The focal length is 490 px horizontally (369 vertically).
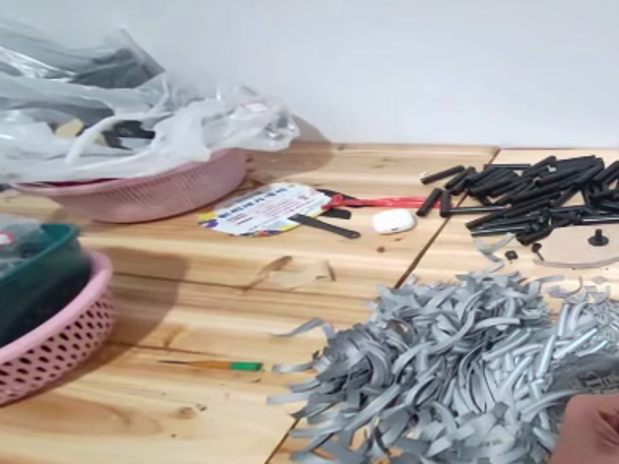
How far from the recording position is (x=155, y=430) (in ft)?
1.533

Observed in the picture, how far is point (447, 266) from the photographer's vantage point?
534 millimetres

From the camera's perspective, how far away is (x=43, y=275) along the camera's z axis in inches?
21.48

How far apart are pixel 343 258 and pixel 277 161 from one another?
40.8 cm

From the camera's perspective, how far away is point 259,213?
2.547 feet

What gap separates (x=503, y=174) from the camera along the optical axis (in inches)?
26.66

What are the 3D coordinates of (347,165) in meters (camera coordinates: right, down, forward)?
(0.064, -0.144, 0.859)

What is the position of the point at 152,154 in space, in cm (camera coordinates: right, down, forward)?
(-16.1, -11.6, 69.9)

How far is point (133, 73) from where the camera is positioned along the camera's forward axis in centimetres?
99.9

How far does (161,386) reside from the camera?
20.14 inches

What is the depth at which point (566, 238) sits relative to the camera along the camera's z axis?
1.616 ft

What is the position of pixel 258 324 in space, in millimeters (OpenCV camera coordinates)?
(-45, 122, 550)

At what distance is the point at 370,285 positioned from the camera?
1.766ft

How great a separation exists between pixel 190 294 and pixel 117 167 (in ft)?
0.685

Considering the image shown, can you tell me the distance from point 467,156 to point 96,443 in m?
0.630
